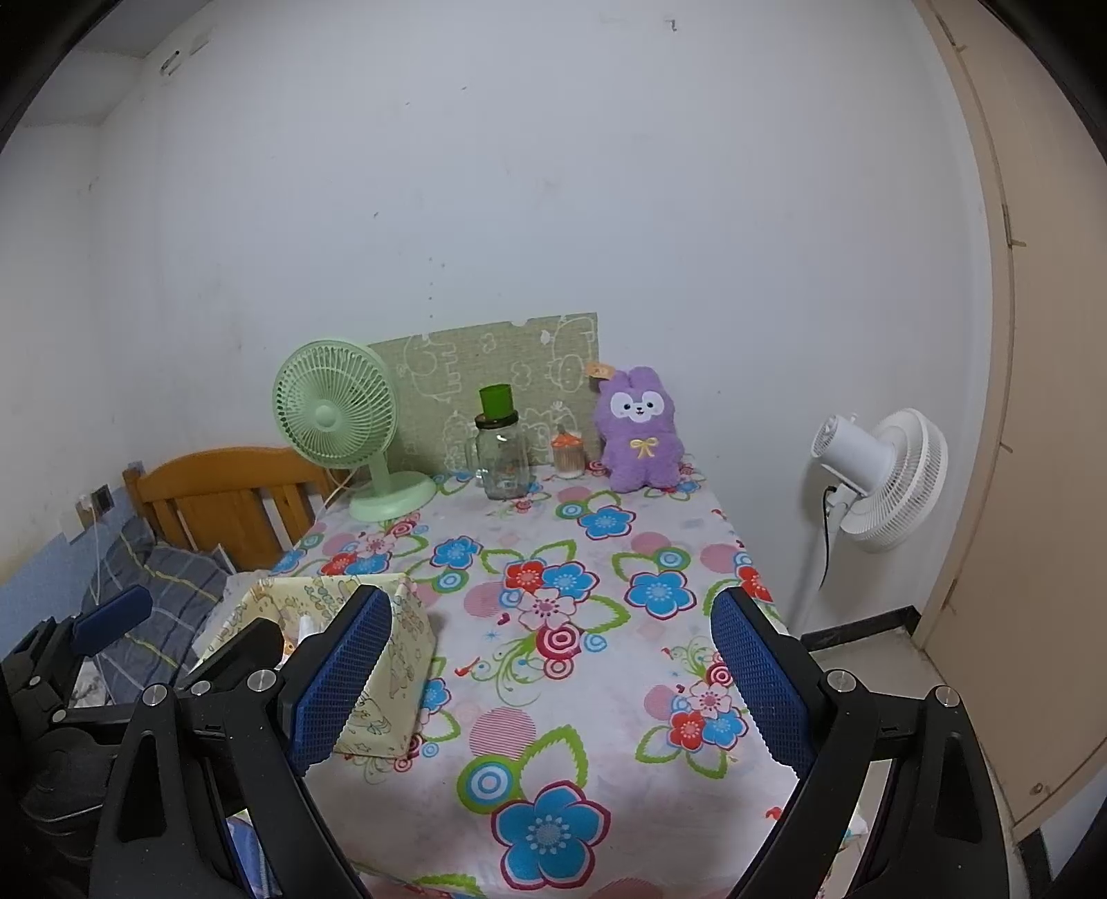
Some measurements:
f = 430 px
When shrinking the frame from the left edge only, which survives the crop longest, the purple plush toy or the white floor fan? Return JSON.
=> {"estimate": "the white floor fan"}
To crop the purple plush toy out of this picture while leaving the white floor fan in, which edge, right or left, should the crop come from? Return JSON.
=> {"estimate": "left"}
